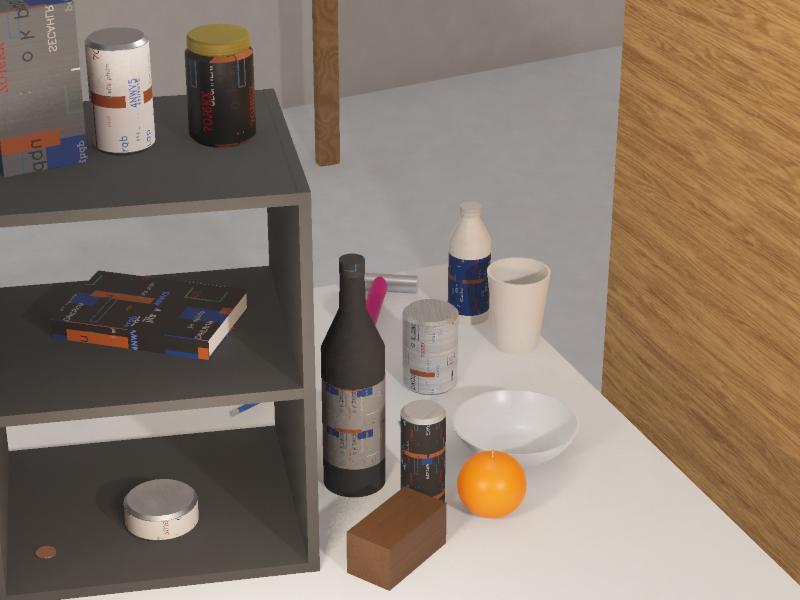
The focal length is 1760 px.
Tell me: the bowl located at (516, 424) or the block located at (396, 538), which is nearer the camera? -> block
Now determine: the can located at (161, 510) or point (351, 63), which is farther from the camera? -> point (351, 63)
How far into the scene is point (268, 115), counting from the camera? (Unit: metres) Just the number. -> 1.97
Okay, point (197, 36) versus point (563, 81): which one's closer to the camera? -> point (197, 36)
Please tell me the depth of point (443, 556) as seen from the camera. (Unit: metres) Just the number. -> 2.02
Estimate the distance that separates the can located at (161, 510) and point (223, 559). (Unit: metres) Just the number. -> 0.09
